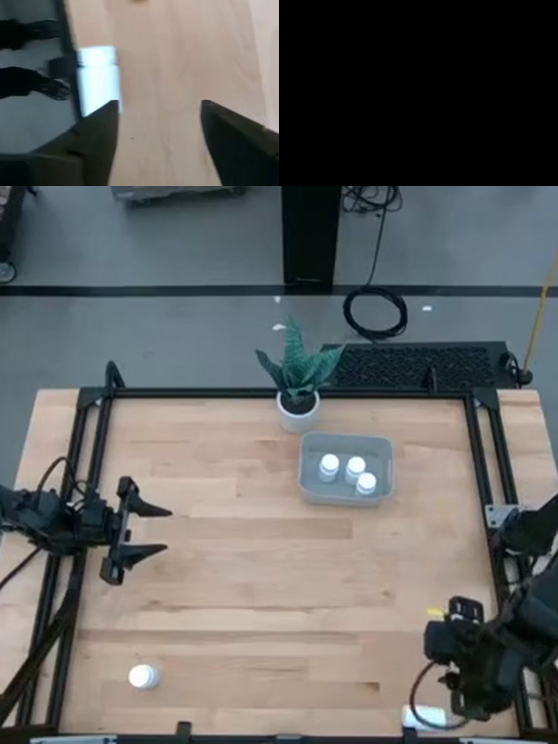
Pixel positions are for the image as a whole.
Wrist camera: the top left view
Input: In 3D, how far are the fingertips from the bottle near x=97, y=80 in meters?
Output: 0.157 m
